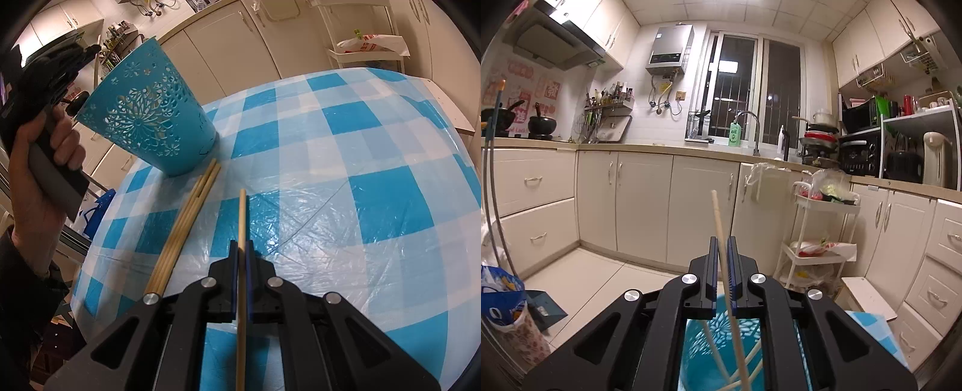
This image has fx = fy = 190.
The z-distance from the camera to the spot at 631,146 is 0.99 m.
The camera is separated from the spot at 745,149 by 1.54 m.
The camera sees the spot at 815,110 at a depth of 1.48 m.
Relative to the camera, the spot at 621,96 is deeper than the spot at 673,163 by 0.32 m.
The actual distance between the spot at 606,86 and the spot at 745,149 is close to 1.58 m.
